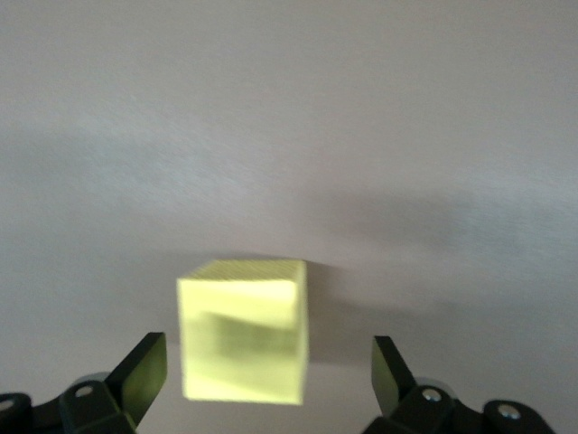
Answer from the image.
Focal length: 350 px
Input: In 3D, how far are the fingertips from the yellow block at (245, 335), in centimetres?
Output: 1.6
